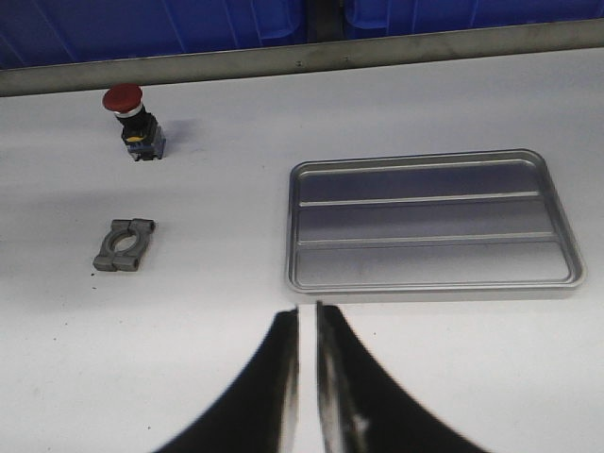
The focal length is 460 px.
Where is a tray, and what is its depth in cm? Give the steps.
Pixel: (468, 221)
Opposite edges: (289, 224), (565, 218)
Size in the image = sqrt((565 - 289)**2 + (224 - 218)**2) = 276 px
Actual size ~ 23.2 cm
Distance from the camera = focal length * actual size / size in the image = 460 * 23.2 / 276 = 38.7 cm
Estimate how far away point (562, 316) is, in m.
0.348
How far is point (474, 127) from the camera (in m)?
0.475
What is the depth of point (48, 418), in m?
0.347
